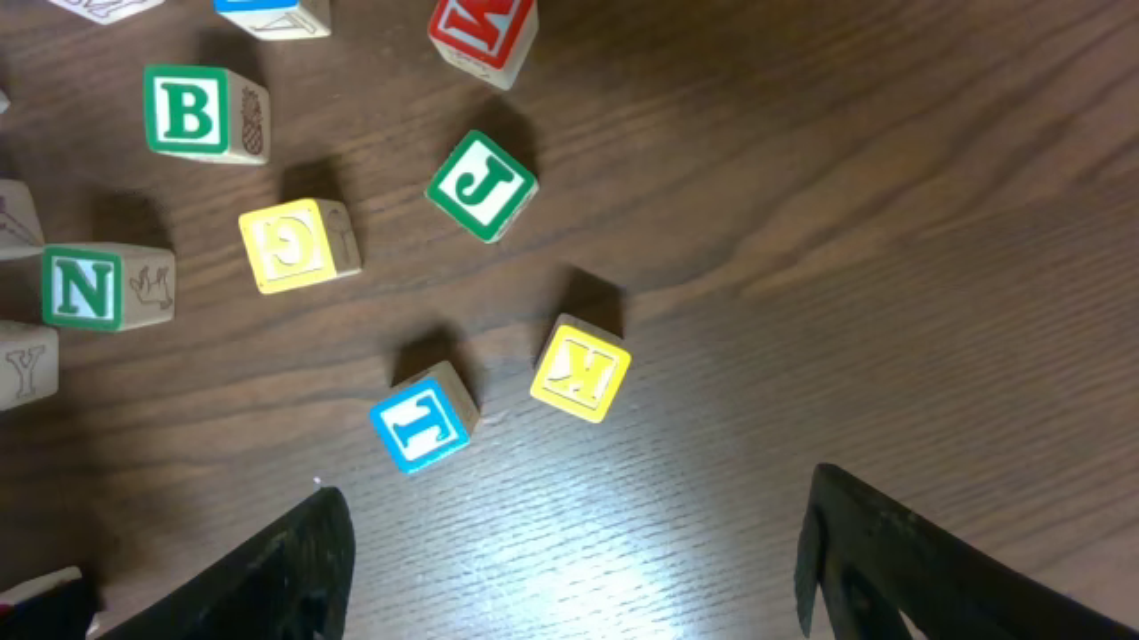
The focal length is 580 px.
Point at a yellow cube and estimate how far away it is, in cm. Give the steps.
Position in the image: (303, 249)
Edges: (291, 204), (310, 283)
Size in pixels = √((310 − 291)² + (283 − 204)²) = 81 px
Physical size ≈ 2.9 cm
Depth = focal length × physical size ÷ size in pixels = 580 × 2.9 ÷ 81 = 20.8 cm
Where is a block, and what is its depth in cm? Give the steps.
Position in the image: (207, 107)
Edges: (207, 68), (207, 160)
Size in pixels = 160 − 68 = 92 px
Physical size ≈ 3.2 cm
Depth = focal length × physical size ÷ size in pixels = 580 × 3.2 ÷ 92 = 20.2 cm
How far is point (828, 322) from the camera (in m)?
0.246
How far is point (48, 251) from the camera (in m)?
0.211
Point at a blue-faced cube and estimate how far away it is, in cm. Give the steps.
Position in the image: (424, 420)
Edges: (385, 444), (468, 394)
Size in pixels = √((468 − 385)² + (444 − 394)²) = 97 px
Physical size ≈ 3.7 cm
Depth = focal length × physical size ÷ size in pixels = 580 × 3.7 ÷ 97 = 22.1 cm
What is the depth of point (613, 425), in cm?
25.2
